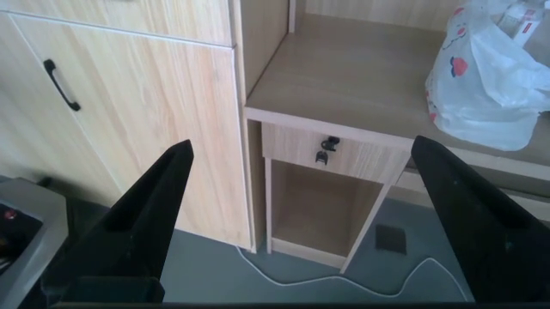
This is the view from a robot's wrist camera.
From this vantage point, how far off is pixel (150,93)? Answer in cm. About 56.4 cm.
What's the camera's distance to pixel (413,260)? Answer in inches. About 41.0 in.
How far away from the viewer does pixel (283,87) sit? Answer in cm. About 57.2 cm.
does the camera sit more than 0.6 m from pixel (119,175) Yes.
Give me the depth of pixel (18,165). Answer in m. About 0.979 m.
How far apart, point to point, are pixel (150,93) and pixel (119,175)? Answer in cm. About 39.1 cm.
